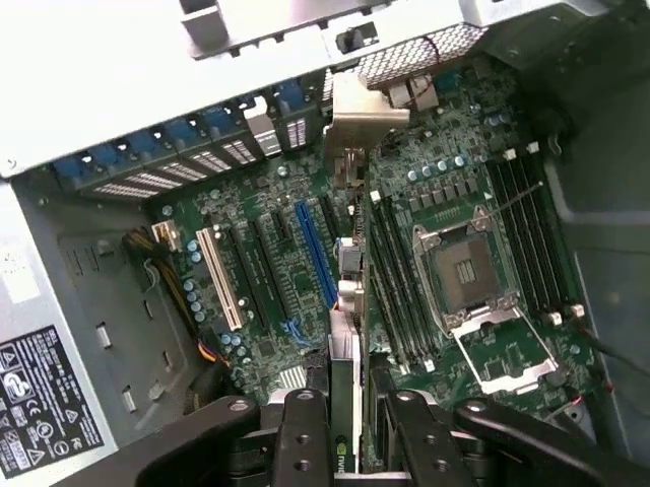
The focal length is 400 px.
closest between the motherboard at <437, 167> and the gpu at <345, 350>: the gpu
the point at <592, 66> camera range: 25.4cm
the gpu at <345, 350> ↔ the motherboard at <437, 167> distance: 23.2cm
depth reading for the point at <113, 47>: 33.2cm
